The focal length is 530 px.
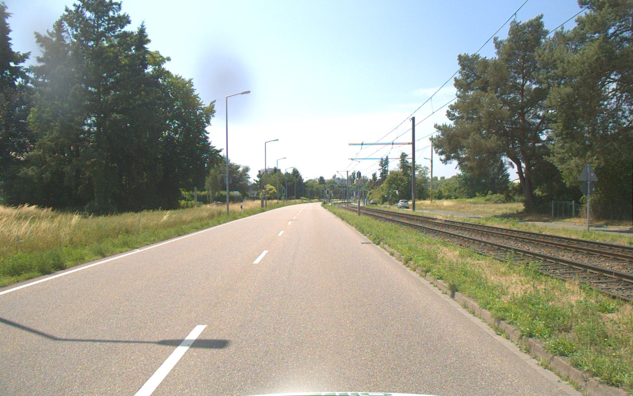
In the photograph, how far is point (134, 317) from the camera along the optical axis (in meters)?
6.56

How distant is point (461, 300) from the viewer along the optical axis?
780 cm

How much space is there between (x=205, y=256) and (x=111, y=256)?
7.55ft

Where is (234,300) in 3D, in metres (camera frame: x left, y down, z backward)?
(1.26, 1.46, -7.70)

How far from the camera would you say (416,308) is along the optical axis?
736 centimetres

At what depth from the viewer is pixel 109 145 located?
162 feet

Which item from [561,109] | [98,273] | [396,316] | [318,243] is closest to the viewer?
[396,316]

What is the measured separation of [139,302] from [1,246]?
714cm

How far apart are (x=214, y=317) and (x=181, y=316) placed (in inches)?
15.8

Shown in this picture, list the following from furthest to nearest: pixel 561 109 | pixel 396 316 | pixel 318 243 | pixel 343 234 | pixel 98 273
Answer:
1. pixel 561 109
2. pixel 343 234
3. pixel 318 243
4. pixel 98 273
5. pixel 396 316

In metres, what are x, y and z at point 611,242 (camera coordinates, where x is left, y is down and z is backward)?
(-9.73, 1.51, -17.88)

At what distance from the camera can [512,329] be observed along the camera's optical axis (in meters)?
5.98

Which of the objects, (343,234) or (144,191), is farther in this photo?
(144,191)

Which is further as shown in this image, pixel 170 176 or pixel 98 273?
pixel 170 176

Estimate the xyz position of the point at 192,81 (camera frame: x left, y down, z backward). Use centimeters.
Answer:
(1538, -1278, -6322)

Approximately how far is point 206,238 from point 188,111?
49731 millimetres

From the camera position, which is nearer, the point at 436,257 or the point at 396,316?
the point at 396,316

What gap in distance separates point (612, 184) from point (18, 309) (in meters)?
35.3

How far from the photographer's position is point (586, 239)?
64.1 feet

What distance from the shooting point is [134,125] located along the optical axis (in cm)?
5099

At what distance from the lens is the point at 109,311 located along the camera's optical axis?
6921 mm

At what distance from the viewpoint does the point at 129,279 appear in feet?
31.7

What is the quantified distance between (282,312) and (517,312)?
290 cm
